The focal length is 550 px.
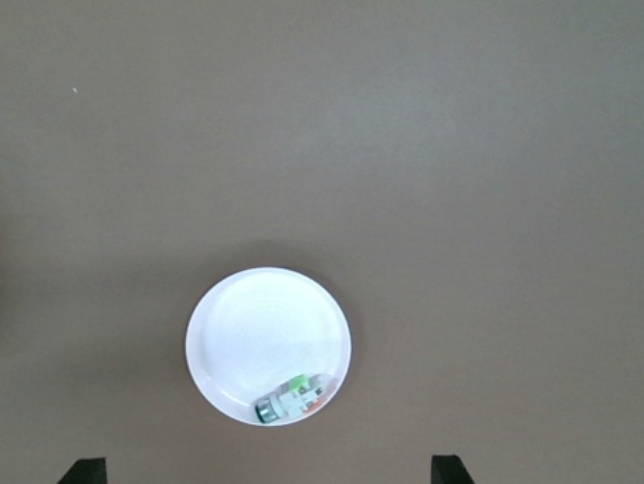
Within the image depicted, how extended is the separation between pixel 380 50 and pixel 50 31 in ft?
1.145

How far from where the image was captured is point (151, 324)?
24.26 inches

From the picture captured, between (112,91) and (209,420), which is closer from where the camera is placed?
(112,91)

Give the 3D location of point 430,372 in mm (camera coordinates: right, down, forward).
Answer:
(126, 152, 637)

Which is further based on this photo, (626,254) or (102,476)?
(626,254)

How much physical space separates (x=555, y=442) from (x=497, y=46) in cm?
46.1

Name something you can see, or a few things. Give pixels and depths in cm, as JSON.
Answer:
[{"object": "pink plate", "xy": [258, 330], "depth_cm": 61.8}]

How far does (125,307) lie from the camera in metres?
0.613

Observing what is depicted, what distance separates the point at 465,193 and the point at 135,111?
1.214ft

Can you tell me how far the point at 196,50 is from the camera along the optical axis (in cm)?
58.4

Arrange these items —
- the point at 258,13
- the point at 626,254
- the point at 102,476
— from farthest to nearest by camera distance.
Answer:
the point at 626,254 → the point at 258,13 → the point at 102,476

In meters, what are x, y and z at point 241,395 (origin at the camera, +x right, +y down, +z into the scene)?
(-0.093, 0.177, 0.624)

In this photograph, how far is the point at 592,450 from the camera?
2.149ft

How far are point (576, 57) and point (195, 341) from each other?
0.518 m

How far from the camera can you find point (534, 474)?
65.6 centimetres

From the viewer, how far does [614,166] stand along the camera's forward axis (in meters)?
0.617

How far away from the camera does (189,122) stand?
0.592 meters

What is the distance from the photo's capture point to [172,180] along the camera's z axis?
599 millimetres
